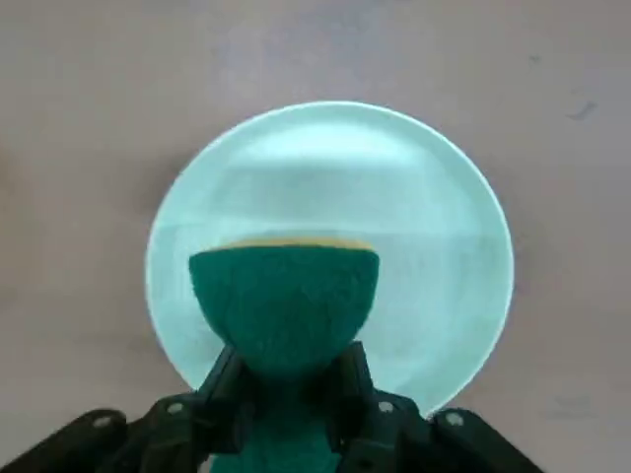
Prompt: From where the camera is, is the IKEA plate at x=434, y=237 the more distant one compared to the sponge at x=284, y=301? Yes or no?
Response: yes

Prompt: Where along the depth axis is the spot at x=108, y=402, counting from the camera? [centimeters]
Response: 22.8 cm or so.

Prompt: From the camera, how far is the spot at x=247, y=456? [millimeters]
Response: About 121 mm from the camera.

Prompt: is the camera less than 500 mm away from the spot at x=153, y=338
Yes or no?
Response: yes

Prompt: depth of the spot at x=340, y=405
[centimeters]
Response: Somewhere near 10.6 cm.

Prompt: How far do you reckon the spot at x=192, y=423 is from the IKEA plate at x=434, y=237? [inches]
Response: Straight line: 5.9 in.

